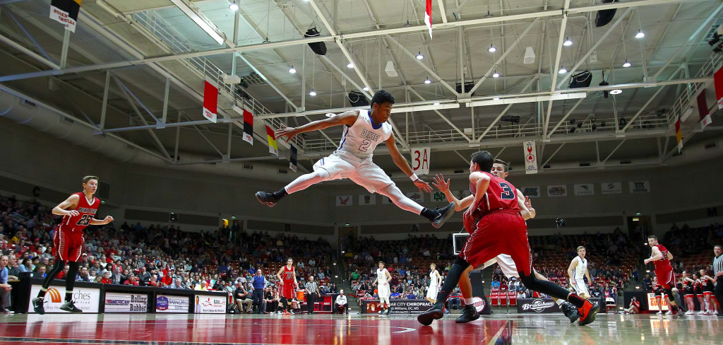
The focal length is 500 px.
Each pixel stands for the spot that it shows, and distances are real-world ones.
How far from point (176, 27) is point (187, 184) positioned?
16305mm

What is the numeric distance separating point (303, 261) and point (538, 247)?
1526cm

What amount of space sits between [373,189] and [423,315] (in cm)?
169

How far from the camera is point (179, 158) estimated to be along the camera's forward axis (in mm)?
30016

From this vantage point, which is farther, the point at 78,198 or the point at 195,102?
the point at 195,102

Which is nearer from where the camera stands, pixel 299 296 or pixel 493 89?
pixel 299 296

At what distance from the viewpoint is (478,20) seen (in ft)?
44.7

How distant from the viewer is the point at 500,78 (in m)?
23.0

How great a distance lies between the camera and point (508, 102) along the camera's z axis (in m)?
19.3

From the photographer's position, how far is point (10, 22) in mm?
18297

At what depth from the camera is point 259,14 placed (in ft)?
57.7

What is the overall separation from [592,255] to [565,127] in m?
9.96

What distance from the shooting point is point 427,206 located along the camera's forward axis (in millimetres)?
35250

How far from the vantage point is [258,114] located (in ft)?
79.6

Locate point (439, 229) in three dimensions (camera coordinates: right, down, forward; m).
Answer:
(5.67, 4.13, 36.59)

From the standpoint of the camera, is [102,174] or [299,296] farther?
[102,174]

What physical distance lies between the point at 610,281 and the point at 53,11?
83.3ft

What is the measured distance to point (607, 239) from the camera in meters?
32.1

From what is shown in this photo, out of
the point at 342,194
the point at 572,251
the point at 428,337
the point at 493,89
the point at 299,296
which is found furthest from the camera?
the point at 342,194

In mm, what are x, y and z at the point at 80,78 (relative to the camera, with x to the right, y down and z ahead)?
(-13001, -4334, 23344)

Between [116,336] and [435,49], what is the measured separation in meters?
18.8

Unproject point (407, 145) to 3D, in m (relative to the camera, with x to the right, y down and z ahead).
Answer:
(2.32, -1.36, 25.30)

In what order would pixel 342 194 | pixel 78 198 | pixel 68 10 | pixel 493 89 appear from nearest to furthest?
pixel 78 198 < pixel 68 10 < pixel 493 89 < pixel 342 194
